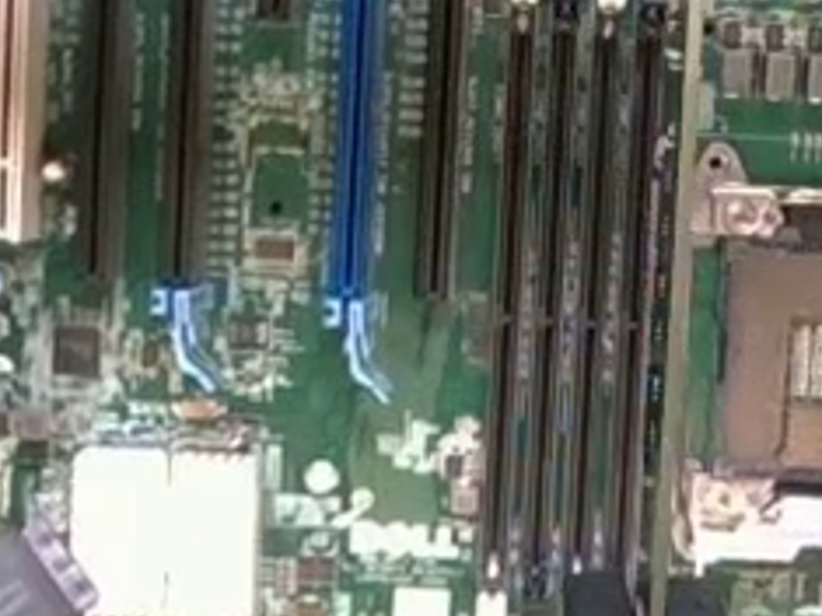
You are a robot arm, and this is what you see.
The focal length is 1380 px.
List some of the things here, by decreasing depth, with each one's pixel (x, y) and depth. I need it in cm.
black memory slot: [498, 526], 33.4 cm
black memory slot: [596, 320], 33.2 cm
black memory slot: [641, 183], 33.1 cm

